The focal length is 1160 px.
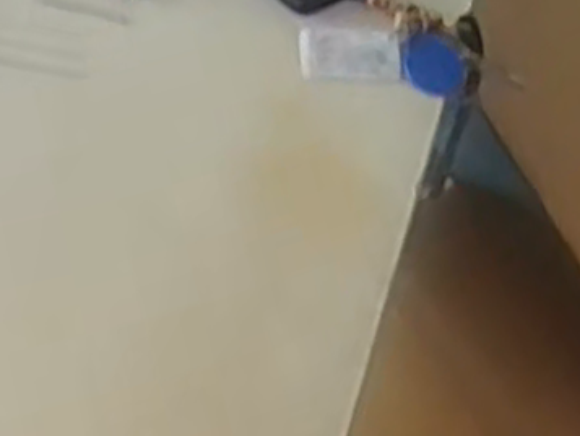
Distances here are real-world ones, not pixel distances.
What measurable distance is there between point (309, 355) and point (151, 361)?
0.210 feet

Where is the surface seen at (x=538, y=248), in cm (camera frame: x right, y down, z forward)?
(19.1, 2.3, 90.1)

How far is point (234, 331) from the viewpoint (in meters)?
0.48

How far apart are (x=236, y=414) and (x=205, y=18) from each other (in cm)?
21.7

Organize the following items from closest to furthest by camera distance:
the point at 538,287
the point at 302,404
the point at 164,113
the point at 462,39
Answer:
the point at 302,404 → the point at 164,113 → the point at 462,39 → the point at 538,287

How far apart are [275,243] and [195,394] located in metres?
0.08

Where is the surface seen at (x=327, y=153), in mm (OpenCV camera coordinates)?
(17, -29, 530)

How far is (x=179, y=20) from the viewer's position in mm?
578

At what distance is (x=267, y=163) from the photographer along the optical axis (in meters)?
0.52

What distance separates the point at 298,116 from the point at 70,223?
0.12 m

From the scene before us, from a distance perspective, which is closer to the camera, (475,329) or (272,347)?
(272,347)

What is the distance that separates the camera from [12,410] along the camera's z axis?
0.45m

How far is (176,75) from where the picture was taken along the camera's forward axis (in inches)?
21.83

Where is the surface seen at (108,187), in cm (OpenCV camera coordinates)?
(-8.1, -1.3, 51.2)

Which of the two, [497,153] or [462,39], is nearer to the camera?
[462,39]

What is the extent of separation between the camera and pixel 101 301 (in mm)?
483

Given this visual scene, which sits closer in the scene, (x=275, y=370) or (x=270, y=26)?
(x=275, y=370)

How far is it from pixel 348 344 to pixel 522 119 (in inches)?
29.23

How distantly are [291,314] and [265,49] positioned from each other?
15.2 cm

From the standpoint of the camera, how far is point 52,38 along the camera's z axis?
55.5cm

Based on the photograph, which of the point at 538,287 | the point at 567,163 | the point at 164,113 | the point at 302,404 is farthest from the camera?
the point at 567,163

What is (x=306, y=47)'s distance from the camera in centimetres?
57.4

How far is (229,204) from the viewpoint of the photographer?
0.51 meters
